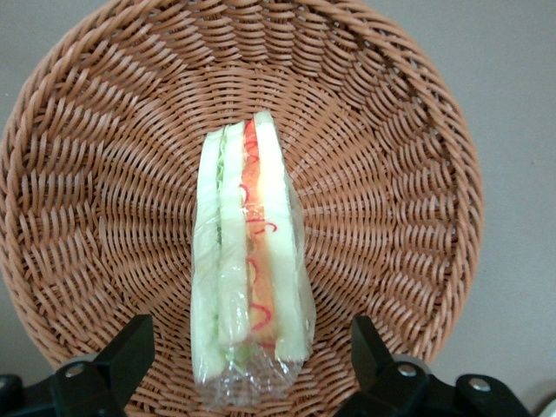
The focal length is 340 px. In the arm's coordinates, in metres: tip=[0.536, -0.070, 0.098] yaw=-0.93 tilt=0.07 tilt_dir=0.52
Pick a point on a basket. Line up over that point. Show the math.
Basket: pixel (115, 113)
Going straight down, the gripper lands at: (255, 320)
Error right in the image ≈ -0.098 m
Error up in the image ≈ 0.115 m
Image right, in the arm's axes = (cos(yaw), sin(yaw)) = (cos(-0.93), sin(-0.93)) = (0.598, -0.802)
Image up, in the arm's axes = (-sin(yaw), cos(yaw)) = (0.802, 0.598)
Move = error right × image right + error up × image up = -0.098 × (0.598, -0.802) + 0.115 × (0.802, 0.598) = (0.034, 0.147) m
New position = tip + move = (0.536, -0.070) + (0.034, 0.147) = (0.570, 0.077) m
Length of the move = √(0.034² + 0.147²) = 0.151 m
Already lined up (within 0.02 m)? 0.151 ≥ 0.02, so no
